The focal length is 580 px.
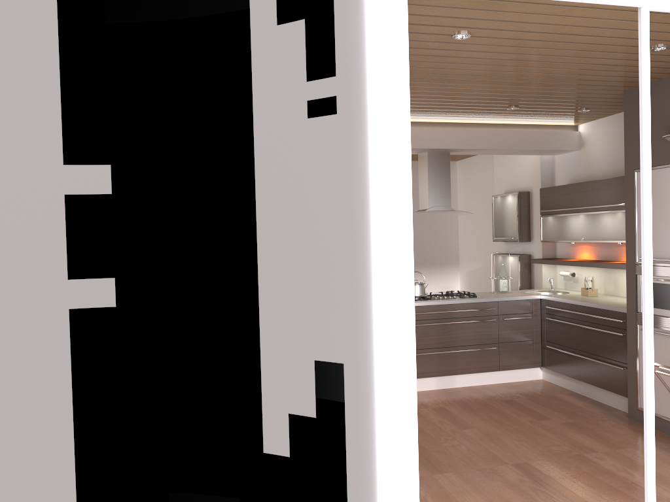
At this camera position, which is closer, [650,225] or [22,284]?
[22,284]

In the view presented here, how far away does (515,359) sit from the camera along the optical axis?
19.6ft

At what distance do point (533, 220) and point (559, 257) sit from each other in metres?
0.53

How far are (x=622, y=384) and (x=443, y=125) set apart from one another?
2902 mm

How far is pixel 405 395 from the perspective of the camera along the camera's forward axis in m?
2.13

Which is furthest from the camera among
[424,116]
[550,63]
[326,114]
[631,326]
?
[424,116]

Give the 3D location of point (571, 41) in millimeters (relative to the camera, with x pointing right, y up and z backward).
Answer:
(1408, 1249, -3455)

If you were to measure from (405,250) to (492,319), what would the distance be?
405 cm

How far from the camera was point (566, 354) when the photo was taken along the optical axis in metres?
5.65

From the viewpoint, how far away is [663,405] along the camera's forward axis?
4.46 m

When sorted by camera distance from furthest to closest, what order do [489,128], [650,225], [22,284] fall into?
[489,128] > [650,225] > [22,284]

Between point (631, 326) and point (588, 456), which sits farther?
point (631, 326)

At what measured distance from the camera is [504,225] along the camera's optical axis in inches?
282

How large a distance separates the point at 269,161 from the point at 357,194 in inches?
12.9

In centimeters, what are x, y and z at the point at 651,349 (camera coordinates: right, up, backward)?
(130, -40, -238)

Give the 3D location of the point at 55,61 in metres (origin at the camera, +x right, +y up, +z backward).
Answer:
(-0.87, 0.59, -1.80)

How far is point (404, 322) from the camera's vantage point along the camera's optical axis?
2121mm

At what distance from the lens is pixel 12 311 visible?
5.84 ft

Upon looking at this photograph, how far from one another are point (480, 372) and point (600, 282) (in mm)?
1550

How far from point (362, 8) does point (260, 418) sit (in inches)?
57.6

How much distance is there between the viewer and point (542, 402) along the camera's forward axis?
17.4ft

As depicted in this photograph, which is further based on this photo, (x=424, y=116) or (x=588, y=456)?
(x=424, y=116)

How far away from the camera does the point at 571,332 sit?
557 cm
